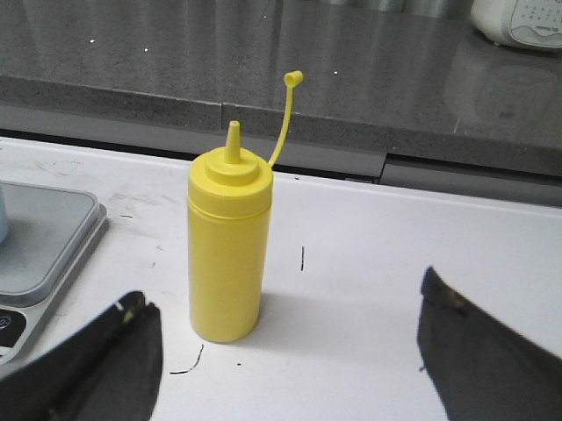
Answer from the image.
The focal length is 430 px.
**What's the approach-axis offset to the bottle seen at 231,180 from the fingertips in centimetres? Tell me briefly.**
About 17.7cm along the axis.

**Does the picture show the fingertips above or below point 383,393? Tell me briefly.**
The fingertips appear above point 383,393 in the picture.

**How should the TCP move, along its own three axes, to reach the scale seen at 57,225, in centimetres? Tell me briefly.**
You'd move 22.1cm to the left, 10.2cm down and 29.2cm forward.

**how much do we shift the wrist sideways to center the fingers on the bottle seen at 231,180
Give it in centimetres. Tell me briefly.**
My estimate is 3.6cm to the left.

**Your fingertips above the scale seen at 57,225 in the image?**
No.

